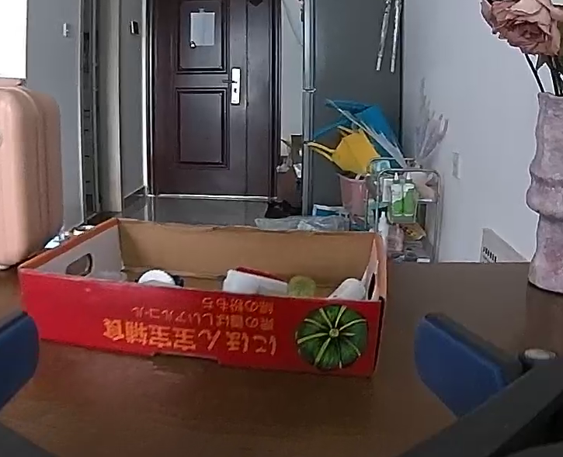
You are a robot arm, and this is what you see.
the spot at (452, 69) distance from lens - 2037 mm
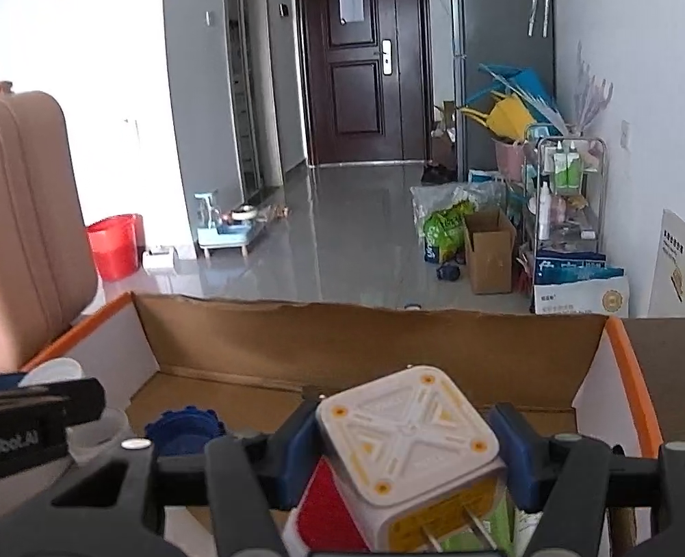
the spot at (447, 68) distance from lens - 4077 mm
